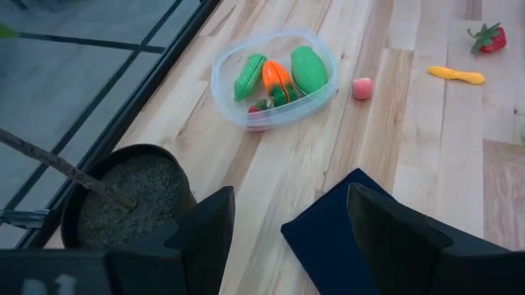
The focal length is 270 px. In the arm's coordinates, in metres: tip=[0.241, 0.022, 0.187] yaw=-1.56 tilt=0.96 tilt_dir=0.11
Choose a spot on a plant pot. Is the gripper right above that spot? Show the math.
Plant pot: at (141, 168)
Where the gripper would land: (303, 277)
Offset right in the image ≈ -0.160 m
Offset up in the image ≈ 0.097 m
Image right, in the arm's axes = (cos(yaw), sin(yaw)) = (cos(-1.56), sin(-1.56)) = (0.011, -1.000)
Image up, in the arm's axes = (-sin(yaw), cos(yaw)) = (1.000, 0.011)
Move = offset right × image right + offset up × image up = -0.160 × (0.011, -1.000) + 0.097 × (1.000, 0.011) = (0.095, 0.161) m
New position = tip + move = (0.241, 0.022) + (0.095, 0.161) = (0.336, 0.183) m
Distance to move = √(0.095² + 0.161²) = 0.187 m
Lined up (within 0.02 m)? 0.187 ≥ 0.02, so no
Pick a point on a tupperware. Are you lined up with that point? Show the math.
Tupperware: at (276, 44)
Where the gripper would land: (303, 277)
Offset right in the image ≈ -0.018 m
Offset up in the image ≈ 0.380 m
Image right, in the arm's axes = (cos(yaw), sin(yaw)) = (cos(-1.56), sin(-1.56)) = (0.011, -1.000)
Image up, in the arm's axes = (-sin(yaw), cos(yaw)) = (1.000, 0.011)
Move = offset right × image right + offset up × image up = -0.018 × (0.011, -1.000) + 0.380 × (1.000, 0.011) = (0.380, 0.022) m
New position = tip + move = (0.241, 0.022) + (0.380, 0.022) = (0.621, 0.044) m
Distance to move = √(0.380² + 0.022²) = 0.381 m
Lined up (within 0.02 m)? 0.381 ≥ 0.02, so no
